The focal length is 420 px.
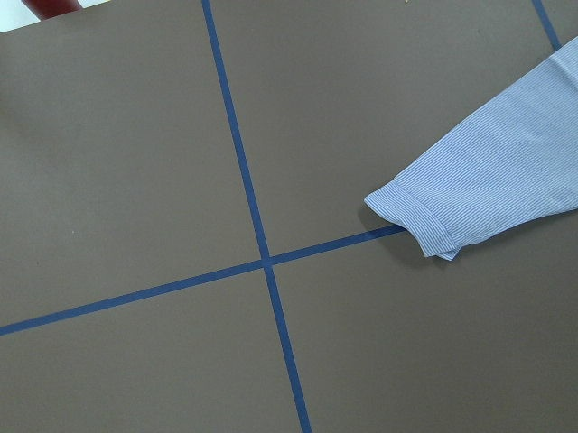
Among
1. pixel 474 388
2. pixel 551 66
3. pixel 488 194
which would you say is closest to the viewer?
pixel 474 388

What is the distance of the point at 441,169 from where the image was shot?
0.479 meters

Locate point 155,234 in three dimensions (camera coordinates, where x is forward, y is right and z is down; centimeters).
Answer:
(49.2, -15.6, 1.9)

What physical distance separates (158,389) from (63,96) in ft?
1.259

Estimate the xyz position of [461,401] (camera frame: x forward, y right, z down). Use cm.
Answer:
(43.0, 17.6, 18.8)

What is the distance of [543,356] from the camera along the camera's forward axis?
0.432 meters

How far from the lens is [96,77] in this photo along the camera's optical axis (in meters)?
0.541

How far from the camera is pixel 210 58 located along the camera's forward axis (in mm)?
533

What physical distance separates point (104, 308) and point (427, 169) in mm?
402

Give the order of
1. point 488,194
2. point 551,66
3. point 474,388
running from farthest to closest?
point 551,66 → point 488,194 → point 474,388

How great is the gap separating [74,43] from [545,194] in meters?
0.608

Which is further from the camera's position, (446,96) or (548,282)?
(446,96)

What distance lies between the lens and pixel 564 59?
49.2 cm

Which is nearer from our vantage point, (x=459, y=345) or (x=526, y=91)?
(x=459, y=345)

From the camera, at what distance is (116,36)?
55.1cm

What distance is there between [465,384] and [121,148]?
47.5 cm

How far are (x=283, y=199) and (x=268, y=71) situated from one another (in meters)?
0.166

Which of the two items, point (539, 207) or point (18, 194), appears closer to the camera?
point (539, 207)

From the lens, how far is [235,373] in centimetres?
45.4

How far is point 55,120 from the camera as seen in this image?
0.533 metres

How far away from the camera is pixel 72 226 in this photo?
1.648ft

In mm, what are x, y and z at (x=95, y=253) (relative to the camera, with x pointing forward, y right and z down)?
(493, -228, 40)

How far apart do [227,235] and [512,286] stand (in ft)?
1.040
